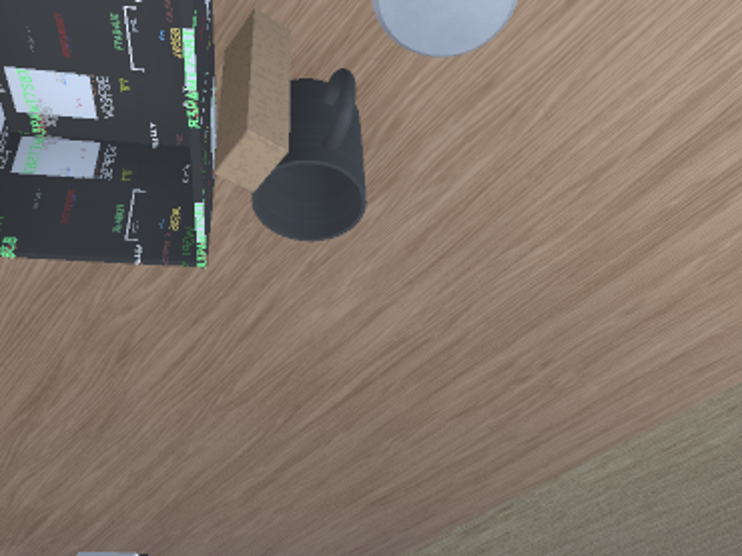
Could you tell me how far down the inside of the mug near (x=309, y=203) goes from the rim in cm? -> 8
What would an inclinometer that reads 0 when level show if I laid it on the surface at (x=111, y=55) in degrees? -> 0
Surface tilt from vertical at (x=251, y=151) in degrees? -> 90
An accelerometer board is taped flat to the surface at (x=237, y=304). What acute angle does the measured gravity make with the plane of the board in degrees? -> 90
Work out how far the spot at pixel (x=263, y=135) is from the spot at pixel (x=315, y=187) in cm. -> 14
